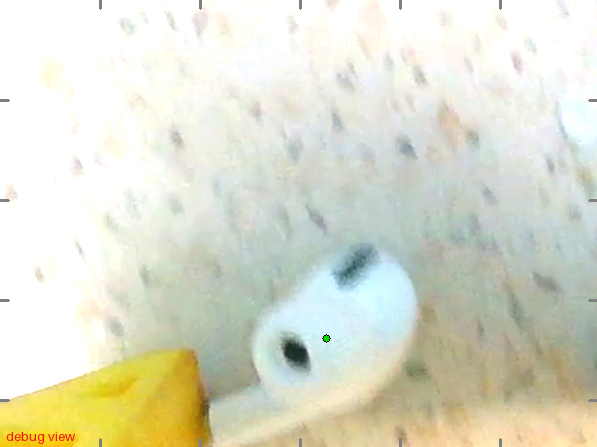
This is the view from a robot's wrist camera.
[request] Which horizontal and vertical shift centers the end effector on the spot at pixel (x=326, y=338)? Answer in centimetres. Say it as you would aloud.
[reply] One centimetre left, one centimetre up.
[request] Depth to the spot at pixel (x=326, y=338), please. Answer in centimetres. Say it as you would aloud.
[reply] Nine centimetres.
